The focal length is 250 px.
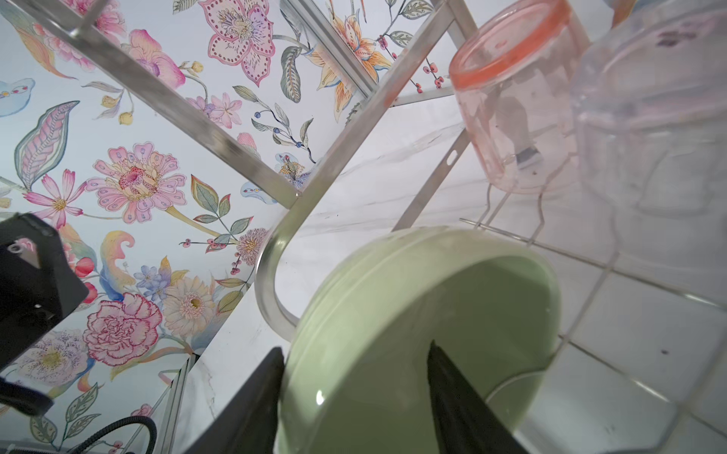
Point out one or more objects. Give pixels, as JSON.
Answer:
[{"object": "pale green round bowl", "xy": [393, 283]}]

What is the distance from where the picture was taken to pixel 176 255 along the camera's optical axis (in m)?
0.557

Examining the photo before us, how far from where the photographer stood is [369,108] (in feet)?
0.534

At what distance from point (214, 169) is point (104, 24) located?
0.890 ft

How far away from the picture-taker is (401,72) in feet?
0.545

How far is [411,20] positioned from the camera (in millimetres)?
406

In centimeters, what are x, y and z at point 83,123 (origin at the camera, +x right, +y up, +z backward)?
(-47.8, 15.1, -44.9)

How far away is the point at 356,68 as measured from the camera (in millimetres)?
586

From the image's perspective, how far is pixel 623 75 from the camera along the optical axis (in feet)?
0.276

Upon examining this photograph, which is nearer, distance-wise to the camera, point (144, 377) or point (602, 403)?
point (602, 403)

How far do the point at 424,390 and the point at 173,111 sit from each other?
0.550 feet

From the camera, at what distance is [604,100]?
3.42 inches

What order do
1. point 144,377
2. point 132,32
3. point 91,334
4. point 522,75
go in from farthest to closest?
point 144,377 > point 91,334 > point 132,32 > point 522,75

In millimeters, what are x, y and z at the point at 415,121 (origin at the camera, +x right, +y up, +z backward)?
(106, 150, -437)

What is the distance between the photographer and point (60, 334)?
1.660 feet

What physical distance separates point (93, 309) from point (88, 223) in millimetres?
172

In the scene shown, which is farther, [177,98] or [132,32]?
[132,32]

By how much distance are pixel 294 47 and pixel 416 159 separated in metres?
0.389
